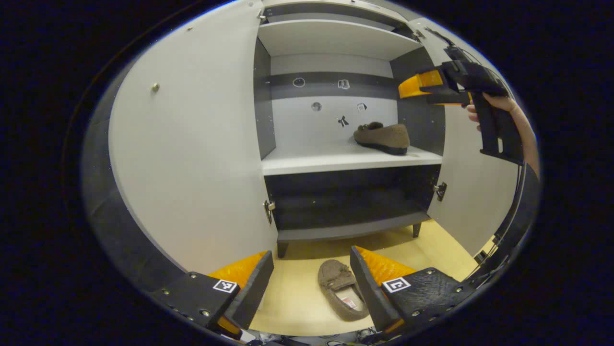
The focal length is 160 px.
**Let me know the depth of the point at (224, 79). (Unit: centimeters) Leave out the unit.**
12.9

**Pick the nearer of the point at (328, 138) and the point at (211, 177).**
point at (211, 177)

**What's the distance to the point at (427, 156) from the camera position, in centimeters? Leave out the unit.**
26.2

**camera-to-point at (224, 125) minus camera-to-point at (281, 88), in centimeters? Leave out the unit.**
-24.6

